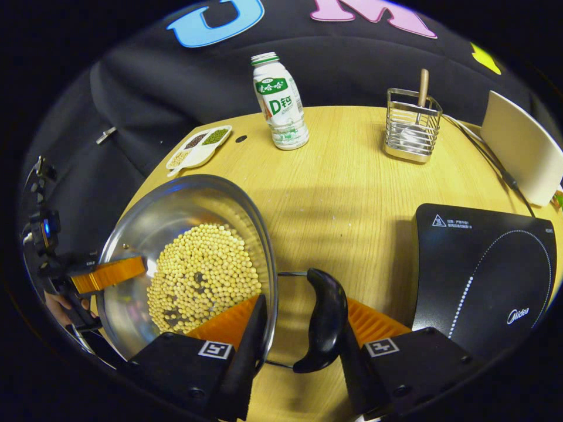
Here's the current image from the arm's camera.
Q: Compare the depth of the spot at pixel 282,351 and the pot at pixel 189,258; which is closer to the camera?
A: The spot at pixel 282,351.
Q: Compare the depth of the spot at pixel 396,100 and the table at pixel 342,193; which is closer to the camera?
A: The table at pixel 342,193.
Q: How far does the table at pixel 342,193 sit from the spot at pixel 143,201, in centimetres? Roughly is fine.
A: Approximately 28 cm.
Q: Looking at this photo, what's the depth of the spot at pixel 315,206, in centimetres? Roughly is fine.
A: Approximately 24 cm.
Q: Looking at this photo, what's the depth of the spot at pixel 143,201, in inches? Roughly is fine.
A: Approximately 8 in.
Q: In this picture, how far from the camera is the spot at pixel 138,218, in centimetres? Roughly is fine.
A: Approximately 22 cm.
